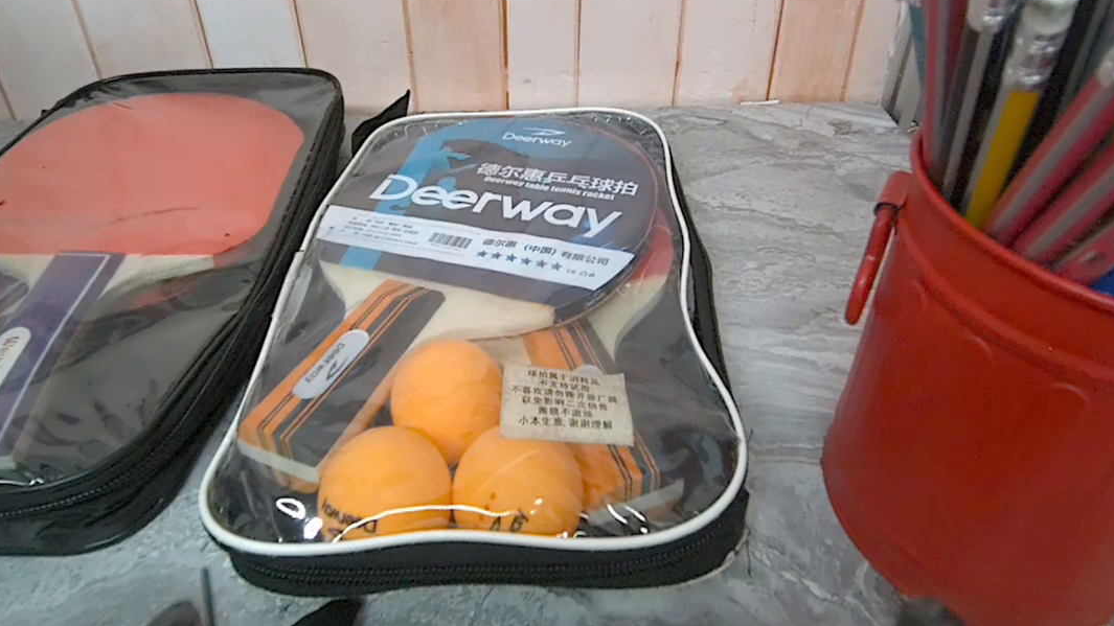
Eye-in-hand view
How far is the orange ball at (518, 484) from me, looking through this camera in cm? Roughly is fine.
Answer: ~21 cm
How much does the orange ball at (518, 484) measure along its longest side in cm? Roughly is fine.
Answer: ~4 cm
